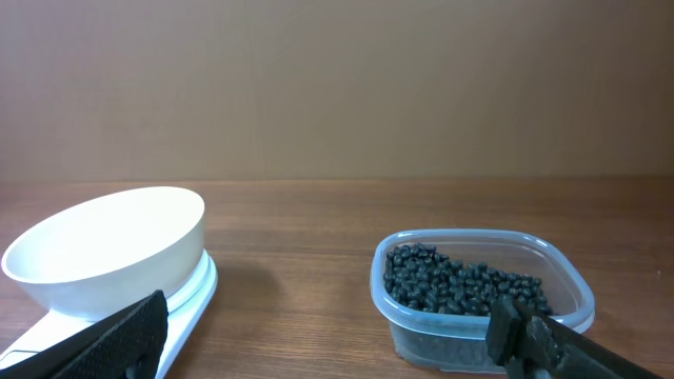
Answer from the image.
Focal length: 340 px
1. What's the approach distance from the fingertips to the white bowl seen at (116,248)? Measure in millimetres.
248
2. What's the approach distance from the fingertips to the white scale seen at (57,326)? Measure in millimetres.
162
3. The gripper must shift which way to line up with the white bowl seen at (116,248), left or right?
left
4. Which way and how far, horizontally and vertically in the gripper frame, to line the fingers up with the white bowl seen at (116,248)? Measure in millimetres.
248 to the left / 151 down
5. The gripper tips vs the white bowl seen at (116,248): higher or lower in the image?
lower
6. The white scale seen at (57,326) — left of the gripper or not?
yes
